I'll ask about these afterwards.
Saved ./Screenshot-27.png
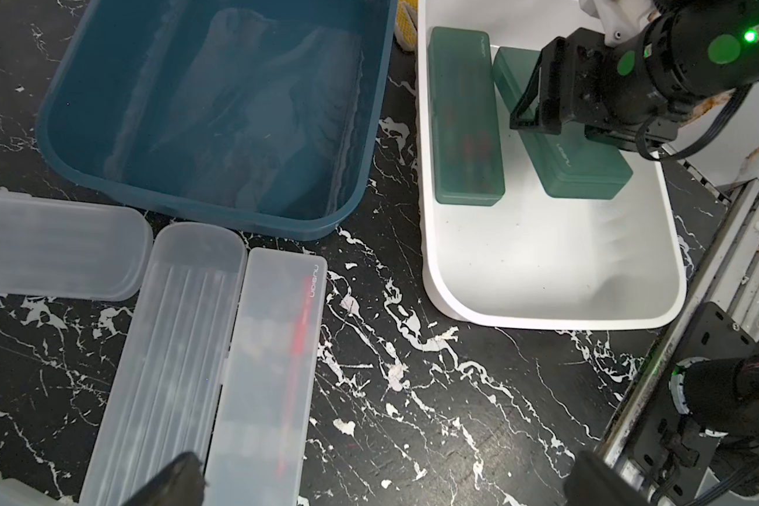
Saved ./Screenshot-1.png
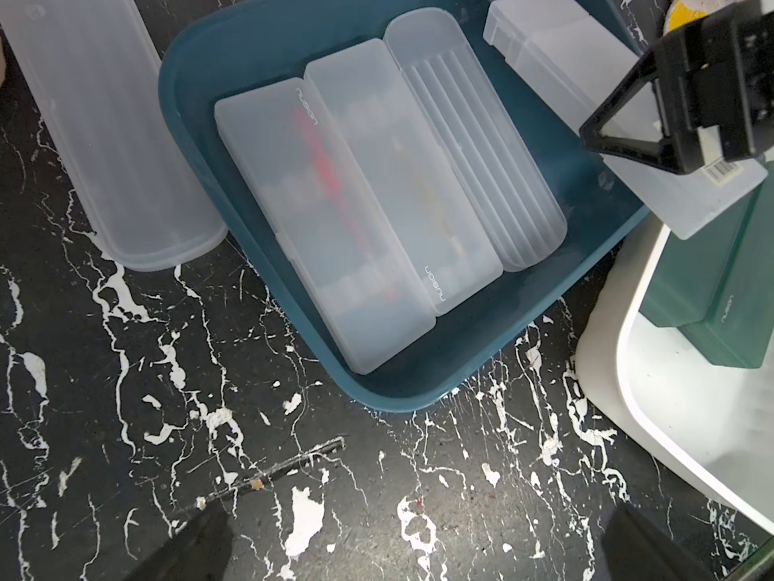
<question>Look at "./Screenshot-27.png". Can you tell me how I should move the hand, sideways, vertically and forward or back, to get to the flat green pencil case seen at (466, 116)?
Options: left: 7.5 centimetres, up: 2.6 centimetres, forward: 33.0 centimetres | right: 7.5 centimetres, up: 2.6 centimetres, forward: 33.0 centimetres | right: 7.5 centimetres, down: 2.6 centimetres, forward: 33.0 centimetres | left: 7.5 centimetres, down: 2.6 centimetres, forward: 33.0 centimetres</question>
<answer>right: 7.5 centimetres, up: 2.6 centimetres, forward: 33.0 centimetres</answer>
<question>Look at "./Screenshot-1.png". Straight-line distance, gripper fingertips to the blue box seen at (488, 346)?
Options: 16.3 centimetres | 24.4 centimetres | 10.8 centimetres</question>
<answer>16.3 centimetres</answer>
